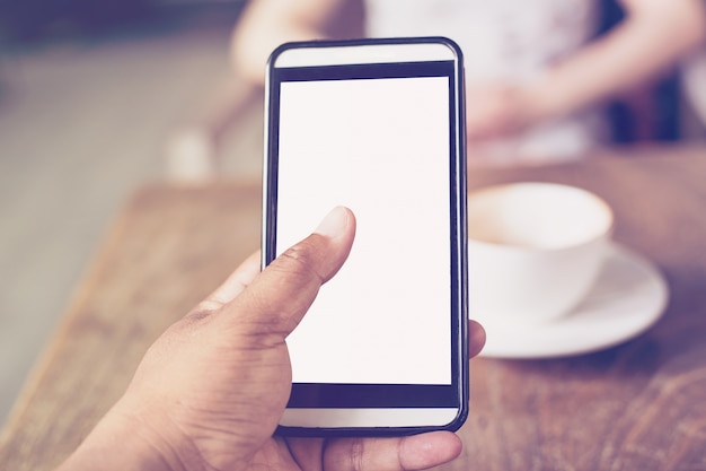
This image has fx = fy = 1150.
The white coffee cup at [534, 250]: how wide in cm? Answer in JSON.
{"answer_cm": 10.5}

i need the depth for the white coffee cup at [534, 250]
Give it in cm. Answer in JSON.
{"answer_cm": 68.2}

